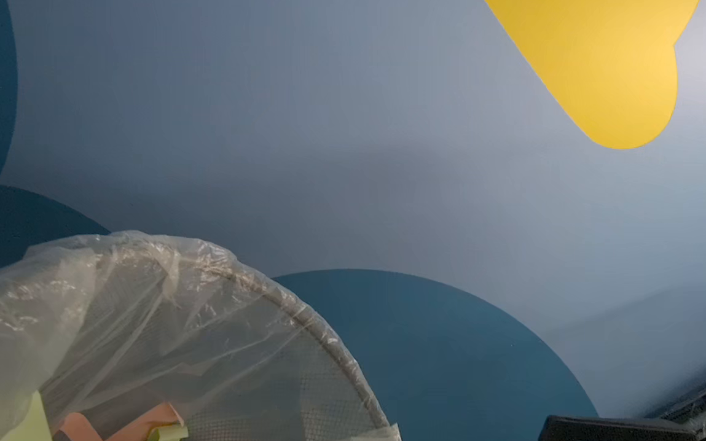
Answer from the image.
is point (250, 47) closer than 20 centimetres to the camera
(Y/N) -> N
What distance separates point (627, 62) from point (554, 257)? -> 19.0 centimetres
Tell me which of point (554, 257) and point (627, 62) sits nearer to the lens. -> Point (627, 62)
From where this photo was taken, how far away is point (602, 366)? -> 49.9 centimetres
What's the z-distance of point (316, 88) from the camera? -> 37.0 centimetres
Which is farther away in this picture, point (665, 360) or point (156, 392)? -> Point (665, 360)
